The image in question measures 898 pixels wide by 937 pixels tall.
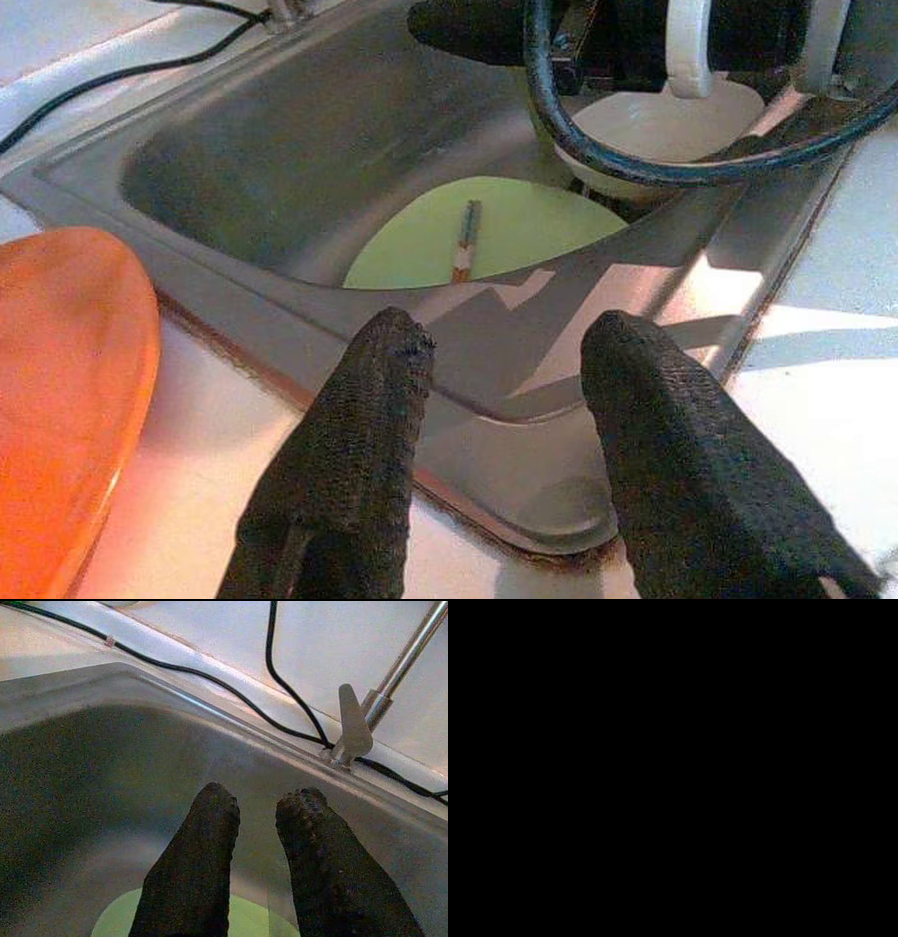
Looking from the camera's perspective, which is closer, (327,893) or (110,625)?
(327,893)

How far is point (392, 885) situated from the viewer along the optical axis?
6.4 cm

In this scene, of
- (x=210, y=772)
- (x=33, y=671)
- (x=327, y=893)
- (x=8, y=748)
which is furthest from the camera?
(x=210, y=772)

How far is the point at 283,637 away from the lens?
384mm

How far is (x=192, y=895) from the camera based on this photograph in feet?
0.20

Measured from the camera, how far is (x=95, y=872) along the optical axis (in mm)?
303

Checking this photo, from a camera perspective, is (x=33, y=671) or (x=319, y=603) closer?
(x=33, y=671)

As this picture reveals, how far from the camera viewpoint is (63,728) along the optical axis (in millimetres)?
218

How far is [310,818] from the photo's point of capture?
0.263ft

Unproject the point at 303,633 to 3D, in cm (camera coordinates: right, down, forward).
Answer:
(9.1, -15.4, 37.9)

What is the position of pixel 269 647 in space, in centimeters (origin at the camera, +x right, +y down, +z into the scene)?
(4.3, -11.4, 31.5)

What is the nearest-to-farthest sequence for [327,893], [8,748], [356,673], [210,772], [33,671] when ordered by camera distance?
[327,893] < [8,748] < [33,671] < [210,772] < [356,673]

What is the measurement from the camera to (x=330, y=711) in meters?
0.41

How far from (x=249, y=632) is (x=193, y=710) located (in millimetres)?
137

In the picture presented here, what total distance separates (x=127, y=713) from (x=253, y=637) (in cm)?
19.2

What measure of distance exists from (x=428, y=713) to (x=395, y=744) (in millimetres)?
53

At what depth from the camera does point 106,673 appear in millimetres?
301

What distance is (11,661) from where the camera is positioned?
0.25 metres

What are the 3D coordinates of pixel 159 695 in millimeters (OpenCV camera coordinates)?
(-60, -68, 315)

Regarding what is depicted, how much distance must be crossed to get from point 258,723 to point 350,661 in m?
0.13

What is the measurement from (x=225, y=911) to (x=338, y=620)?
1.249ft

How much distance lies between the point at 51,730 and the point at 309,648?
0.29 m

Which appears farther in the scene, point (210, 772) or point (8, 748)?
point (210, 772)
